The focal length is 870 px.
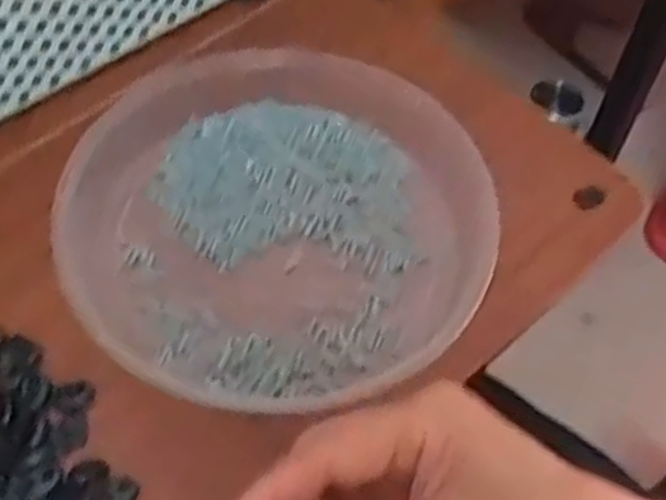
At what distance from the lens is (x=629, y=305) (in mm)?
1131

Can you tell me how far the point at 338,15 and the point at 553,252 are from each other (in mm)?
267

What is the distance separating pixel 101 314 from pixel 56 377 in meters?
0.04

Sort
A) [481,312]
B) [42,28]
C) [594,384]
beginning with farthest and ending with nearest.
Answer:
[594,384] → [42,28] → [481,312]

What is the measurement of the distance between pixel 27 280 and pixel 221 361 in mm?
125

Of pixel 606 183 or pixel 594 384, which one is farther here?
pixel 594 384

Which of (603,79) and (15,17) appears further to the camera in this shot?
(603,79)

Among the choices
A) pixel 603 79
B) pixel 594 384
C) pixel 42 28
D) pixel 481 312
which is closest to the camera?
pixel 481 312

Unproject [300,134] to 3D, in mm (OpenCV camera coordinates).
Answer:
(-20, -71, 542)

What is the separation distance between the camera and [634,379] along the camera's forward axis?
110.8 centimetres

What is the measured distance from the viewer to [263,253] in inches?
19.47

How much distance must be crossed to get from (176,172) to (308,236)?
90mm

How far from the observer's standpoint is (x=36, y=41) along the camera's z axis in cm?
51.7

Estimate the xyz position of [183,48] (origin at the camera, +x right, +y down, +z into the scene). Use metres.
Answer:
(-0.104, -0.139, 0.609)

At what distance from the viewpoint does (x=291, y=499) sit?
278 millimetres

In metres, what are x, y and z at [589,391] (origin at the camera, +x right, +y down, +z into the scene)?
(0.323, 0.178, 1.108)

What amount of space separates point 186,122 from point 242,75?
0.04 metres

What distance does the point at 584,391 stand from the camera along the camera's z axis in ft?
3.63

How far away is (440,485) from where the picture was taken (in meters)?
0.28

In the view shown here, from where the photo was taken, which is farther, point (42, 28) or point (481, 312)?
point (42, 28)

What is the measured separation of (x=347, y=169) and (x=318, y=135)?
3.1cm

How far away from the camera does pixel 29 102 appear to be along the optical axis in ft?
1.78

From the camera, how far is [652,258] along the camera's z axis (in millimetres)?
1148
